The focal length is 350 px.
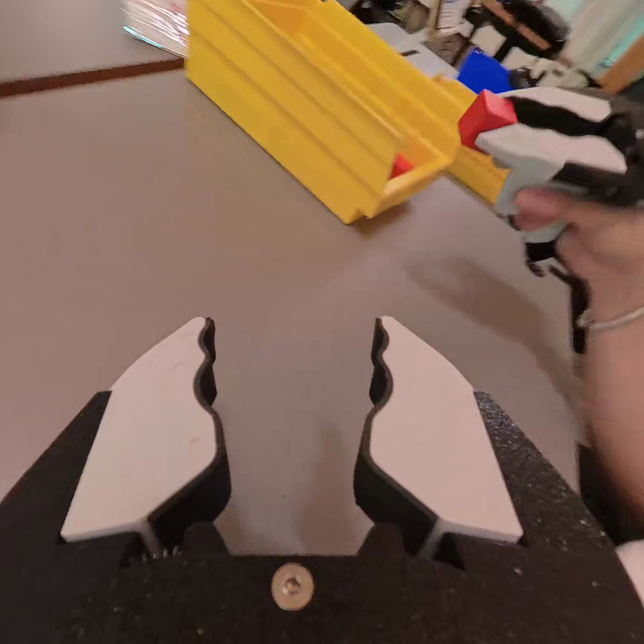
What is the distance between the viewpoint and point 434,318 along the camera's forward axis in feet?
1.205

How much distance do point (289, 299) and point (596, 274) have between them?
257mm

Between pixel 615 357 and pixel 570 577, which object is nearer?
pixel 570 577

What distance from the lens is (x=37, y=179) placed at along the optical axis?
24.8 centimetres

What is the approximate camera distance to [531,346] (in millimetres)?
417

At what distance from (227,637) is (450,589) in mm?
31

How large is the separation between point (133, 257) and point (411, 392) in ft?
0.766

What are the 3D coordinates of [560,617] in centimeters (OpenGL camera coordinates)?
(3.4, -4.2, -4.9)

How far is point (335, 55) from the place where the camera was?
1.651ft

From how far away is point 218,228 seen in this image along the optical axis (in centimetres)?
30.4

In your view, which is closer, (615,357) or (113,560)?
(113,560)

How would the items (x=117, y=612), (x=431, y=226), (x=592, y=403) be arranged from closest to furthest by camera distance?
(x=117, y=612)
(x=592, y=403)
(x=431, y=226)

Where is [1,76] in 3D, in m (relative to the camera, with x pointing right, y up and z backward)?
(-0.272, 0.206, -0.290)

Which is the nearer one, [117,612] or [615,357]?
[117,612]

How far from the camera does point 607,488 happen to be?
14.25 inches

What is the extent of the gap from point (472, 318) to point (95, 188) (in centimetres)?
38.1

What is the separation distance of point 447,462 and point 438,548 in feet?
0.053

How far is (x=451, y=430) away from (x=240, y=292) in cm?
22.0

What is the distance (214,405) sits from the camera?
0.690ft

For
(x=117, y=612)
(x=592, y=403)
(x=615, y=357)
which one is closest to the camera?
(x=117, y=612)

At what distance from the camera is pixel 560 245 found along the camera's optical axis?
1.059 feet

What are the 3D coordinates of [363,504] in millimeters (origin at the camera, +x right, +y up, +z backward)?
(9, -41, -75)

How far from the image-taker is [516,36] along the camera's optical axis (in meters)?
2.224
